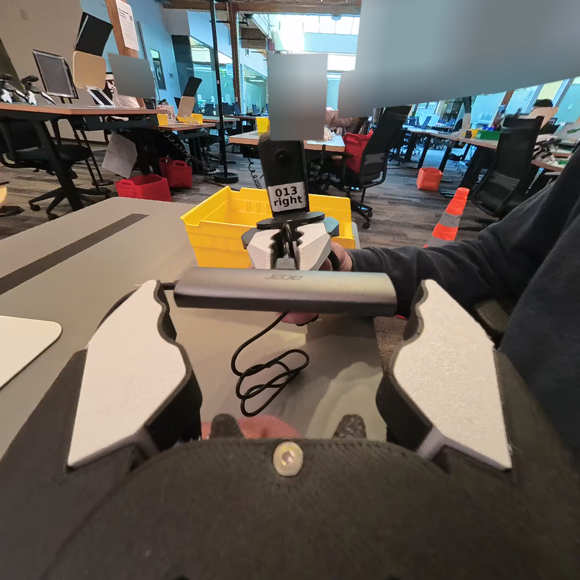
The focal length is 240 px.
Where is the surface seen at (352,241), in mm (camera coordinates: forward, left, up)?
(376, -96, 75)

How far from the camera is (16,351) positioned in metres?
0.290

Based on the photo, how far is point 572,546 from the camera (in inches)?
1.63

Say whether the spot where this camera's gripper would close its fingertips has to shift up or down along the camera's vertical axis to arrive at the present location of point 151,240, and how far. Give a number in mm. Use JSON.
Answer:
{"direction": "up", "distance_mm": 100}

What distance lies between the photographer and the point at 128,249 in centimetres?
50.8

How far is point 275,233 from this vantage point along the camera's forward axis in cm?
21.5

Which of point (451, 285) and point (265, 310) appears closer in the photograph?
point (265, 310)

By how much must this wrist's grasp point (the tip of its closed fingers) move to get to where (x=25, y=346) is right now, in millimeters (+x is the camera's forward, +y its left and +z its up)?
(154, 323, -79)

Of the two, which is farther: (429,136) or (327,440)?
(429,136)

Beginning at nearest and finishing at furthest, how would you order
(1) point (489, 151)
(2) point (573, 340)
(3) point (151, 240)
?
(2) point (573, 340) → (3) point (151, 240) → (1) point (489, 151)

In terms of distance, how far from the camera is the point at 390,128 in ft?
6.932

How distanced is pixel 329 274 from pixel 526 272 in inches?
13.14

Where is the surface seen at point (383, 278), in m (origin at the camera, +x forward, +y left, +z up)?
(0.122, -0.047, 0.006)

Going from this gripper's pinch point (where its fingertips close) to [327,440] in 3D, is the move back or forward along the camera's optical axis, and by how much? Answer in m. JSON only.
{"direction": "back", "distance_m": 0.091}

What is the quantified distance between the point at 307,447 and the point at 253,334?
0.958ft

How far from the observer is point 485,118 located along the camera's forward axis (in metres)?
4.715

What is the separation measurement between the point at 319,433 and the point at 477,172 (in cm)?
458.4

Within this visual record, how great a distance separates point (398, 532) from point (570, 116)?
7103mm

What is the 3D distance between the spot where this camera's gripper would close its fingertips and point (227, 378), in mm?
192

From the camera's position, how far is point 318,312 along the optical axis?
0.399 ft

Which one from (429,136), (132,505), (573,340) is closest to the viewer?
(132,505)

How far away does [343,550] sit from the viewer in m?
0.038

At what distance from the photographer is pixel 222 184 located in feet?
11.824

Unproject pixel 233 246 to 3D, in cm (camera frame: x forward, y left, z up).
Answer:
(41.1, 9.6, 7.4)

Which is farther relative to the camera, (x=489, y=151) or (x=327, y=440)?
(x=489, y=151)

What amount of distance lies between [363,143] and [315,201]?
2.029 meters

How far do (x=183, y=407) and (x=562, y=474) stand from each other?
3.45 inches
